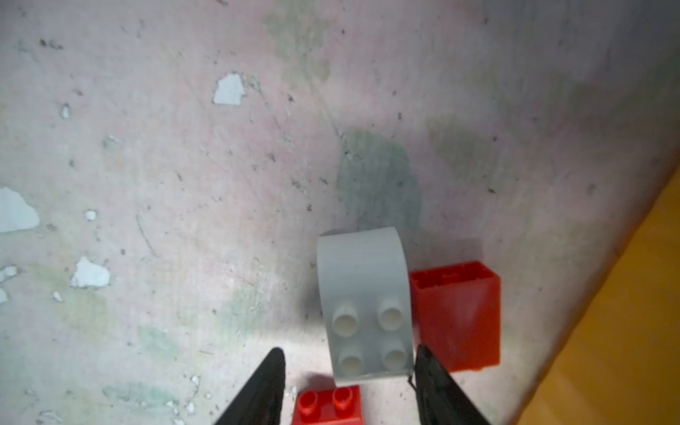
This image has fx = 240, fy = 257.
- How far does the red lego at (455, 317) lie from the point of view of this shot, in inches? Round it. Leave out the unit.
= 4
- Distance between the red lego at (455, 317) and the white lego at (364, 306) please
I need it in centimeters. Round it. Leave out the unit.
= 4
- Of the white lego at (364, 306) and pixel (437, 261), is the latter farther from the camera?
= yes
